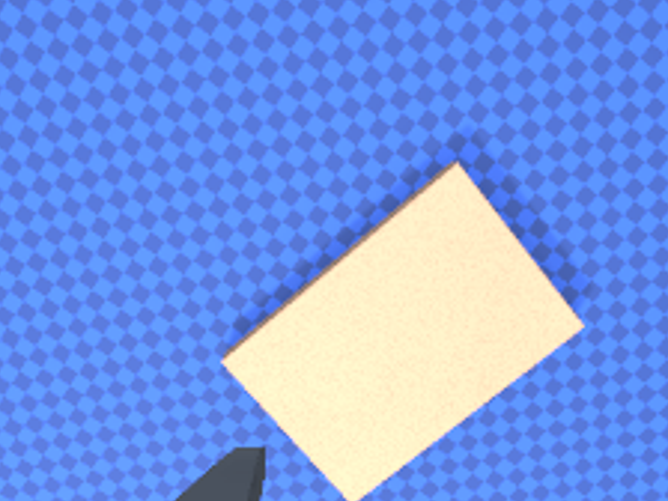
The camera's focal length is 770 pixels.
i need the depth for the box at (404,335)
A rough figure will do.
40 cm
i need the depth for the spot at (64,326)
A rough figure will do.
42 cm
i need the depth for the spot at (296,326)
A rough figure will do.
40 cm
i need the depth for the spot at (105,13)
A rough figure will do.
40 cm
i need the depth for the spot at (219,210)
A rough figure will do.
41 cm
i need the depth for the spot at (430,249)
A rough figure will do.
39 cm
